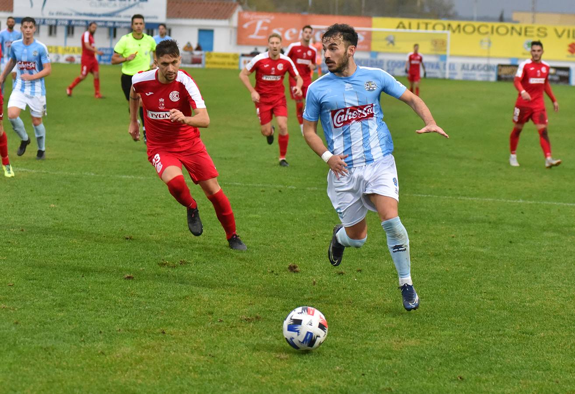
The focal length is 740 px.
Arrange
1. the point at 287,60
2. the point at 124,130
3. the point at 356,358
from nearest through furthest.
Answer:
the point at 356,358
the point at 287,60
the point at 124,130

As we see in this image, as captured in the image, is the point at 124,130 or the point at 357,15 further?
the point at 357,15

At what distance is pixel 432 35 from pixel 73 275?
5016 centimetres

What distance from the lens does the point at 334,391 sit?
14.0 feet

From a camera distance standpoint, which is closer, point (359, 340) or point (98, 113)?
point (359, 340)

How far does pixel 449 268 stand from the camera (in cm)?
708

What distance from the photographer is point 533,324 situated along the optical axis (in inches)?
218

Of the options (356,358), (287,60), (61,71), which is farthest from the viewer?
(61,71)

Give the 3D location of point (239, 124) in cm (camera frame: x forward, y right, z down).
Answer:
(1980, -128, -193)

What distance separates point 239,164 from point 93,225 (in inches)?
215

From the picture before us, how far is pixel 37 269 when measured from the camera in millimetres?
6438

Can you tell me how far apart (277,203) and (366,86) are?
435cm

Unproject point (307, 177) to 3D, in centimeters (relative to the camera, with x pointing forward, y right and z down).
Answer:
(1243, 34, -33)

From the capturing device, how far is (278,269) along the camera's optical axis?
6.86 metres

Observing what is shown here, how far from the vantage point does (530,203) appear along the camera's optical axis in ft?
35.7

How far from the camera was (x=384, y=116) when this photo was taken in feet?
78.1

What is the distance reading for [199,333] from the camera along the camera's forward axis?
16.7 feet

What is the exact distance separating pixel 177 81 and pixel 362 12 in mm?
54246

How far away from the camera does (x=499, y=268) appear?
715 cm

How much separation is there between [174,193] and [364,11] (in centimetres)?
5451

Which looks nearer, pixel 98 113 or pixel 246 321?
pixel 246 321

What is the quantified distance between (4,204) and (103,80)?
2375 cm

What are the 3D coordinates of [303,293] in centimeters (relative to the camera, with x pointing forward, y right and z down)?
(614, 14, 80)
